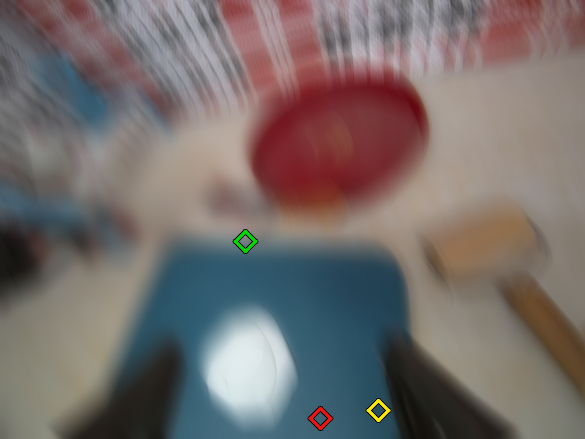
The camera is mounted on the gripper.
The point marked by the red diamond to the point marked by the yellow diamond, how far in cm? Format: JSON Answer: {"estimate_cm": 5.7}
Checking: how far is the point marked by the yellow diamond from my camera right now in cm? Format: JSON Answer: {"estimate_cm": 24.4}
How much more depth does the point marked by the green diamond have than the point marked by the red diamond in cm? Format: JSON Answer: {"estimate_cm": 14.2}
